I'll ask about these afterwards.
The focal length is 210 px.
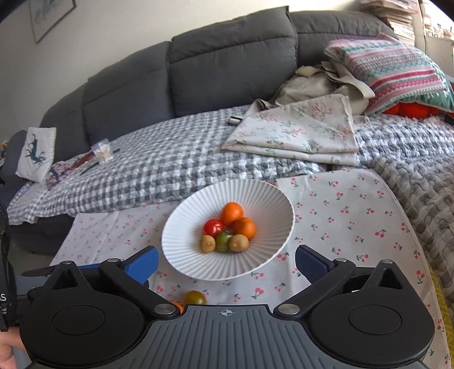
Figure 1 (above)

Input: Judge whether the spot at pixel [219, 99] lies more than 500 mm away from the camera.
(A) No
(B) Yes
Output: (B) Yes
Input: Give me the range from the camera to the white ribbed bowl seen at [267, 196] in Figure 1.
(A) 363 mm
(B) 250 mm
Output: (A) 363 mm
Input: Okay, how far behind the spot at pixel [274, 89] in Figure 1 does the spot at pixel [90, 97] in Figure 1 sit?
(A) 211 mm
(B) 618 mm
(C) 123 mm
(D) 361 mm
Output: (A) 211 mm
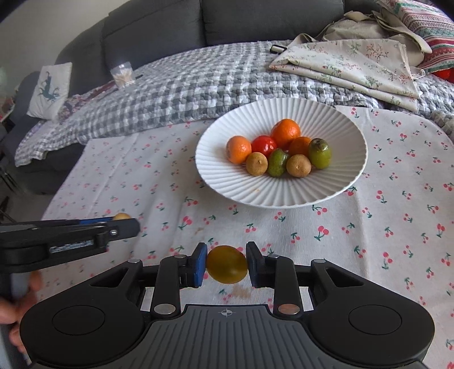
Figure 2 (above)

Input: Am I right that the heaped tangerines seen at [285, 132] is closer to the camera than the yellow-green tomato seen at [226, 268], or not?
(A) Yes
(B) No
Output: (B) No
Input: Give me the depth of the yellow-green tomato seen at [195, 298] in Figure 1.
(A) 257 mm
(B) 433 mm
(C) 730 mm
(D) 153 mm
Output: (A) 257 mm
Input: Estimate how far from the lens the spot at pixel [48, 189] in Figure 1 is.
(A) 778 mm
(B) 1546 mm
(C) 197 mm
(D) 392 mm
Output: (A) 778 mm
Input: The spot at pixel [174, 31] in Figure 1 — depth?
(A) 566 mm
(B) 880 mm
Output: (B) 880 mm
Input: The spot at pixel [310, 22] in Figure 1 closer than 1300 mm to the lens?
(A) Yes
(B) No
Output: (A) Yes
